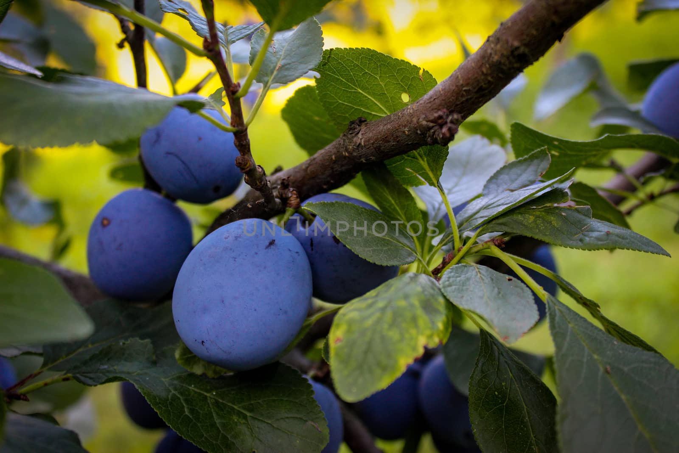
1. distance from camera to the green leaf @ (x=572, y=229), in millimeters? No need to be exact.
176 mm
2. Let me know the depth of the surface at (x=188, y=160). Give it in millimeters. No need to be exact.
222 mm
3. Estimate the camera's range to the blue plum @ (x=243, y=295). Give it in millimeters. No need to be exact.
176 mm
